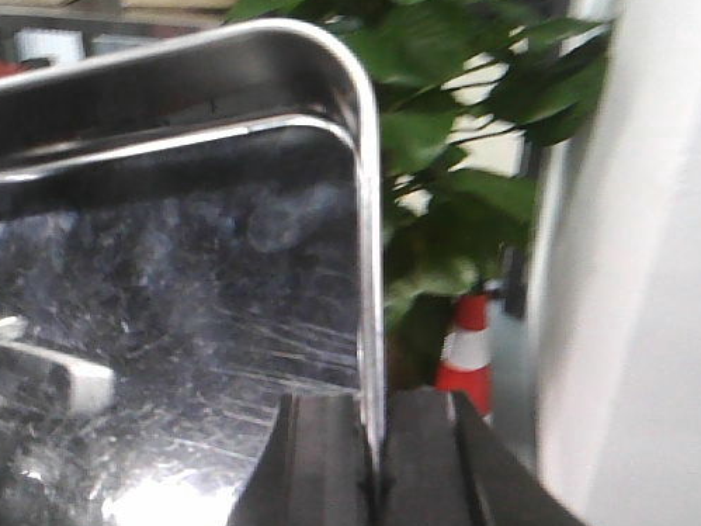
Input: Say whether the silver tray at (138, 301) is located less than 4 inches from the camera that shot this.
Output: no
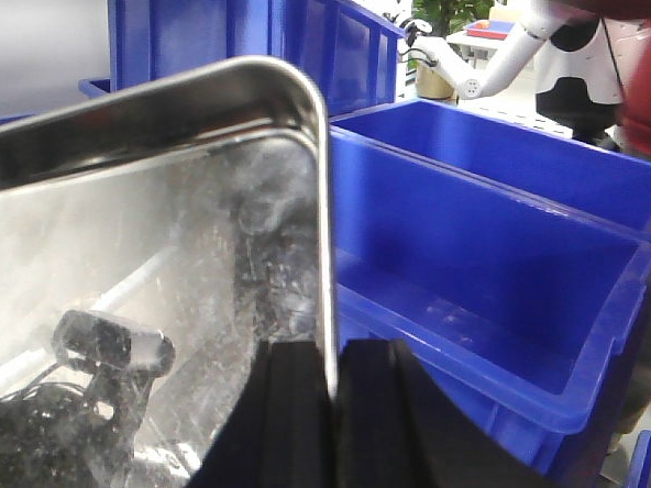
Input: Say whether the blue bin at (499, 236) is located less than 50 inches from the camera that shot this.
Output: yes
